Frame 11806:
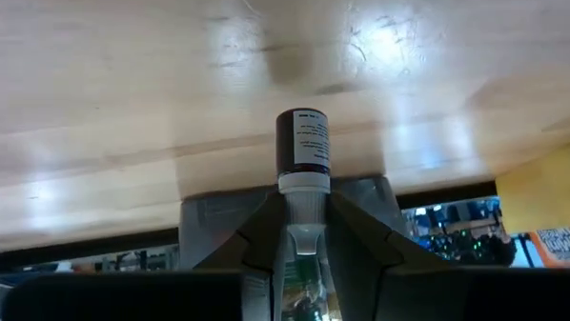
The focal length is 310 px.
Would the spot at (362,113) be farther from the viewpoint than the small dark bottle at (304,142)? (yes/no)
yes
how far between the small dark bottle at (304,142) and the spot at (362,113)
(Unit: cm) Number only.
5.4
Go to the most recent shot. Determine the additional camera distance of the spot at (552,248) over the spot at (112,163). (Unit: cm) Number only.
17.3
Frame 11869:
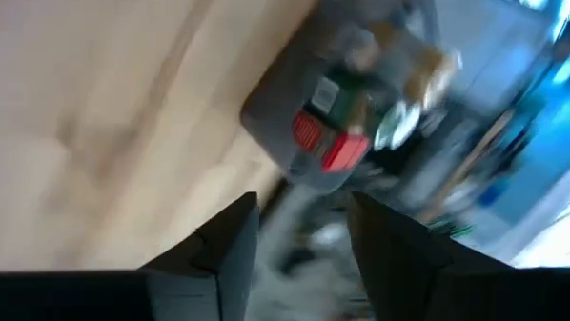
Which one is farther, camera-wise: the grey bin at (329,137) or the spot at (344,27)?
grey bin at (329,137)
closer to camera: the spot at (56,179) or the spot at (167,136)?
spot at (56,179)
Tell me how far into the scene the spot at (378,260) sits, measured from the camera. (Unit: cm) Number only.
8.3
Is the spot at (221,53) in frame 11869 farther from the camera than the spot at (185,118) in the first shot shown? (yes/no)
yes
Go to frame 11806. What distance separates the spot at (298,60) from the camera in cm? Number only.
10.0
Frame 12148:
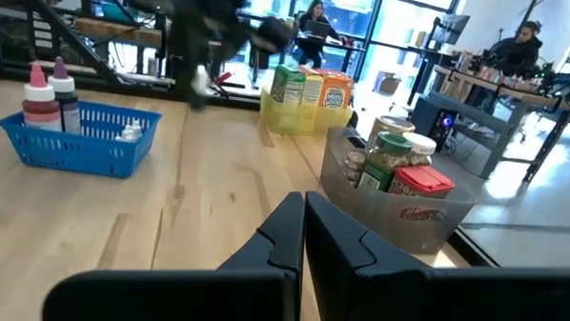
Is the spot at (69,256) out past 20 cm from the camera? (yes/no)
yes
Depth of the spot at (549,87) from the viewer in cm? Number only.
284.0
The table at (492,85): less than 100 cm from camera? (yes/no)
no
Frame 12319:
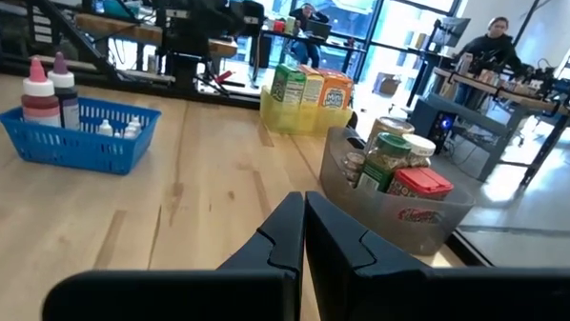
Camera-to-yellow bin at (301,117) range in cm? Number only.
64.0
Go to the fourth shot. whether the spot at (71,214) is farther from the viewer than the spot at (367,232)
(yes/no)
yes
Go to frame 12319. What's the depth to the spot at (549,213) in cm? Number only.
271.8
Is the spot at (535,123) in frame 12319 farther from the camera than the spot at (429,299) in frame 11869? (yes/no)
yes
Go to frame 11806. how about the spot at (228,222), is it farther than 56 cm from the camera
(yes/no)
no
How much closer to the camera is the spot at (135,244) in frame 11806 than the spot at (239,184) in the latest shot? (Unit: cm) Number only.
7.1
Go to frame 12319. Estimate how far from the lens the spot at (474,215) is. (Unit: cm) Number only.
237.8
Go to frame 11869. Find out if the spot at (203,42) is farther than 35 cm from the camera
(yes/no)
no
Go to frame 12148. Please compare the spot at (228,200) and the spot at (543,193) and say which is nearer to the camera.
spot at (228,200)
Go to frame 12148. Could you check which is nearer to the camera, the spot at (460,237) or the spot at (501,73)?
spot at (460,237)
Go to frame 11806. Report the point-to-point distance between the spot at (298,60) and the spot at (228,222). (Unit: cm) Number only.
15.9
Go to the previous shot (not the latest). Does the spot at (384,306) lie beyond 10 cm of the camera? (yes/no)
no
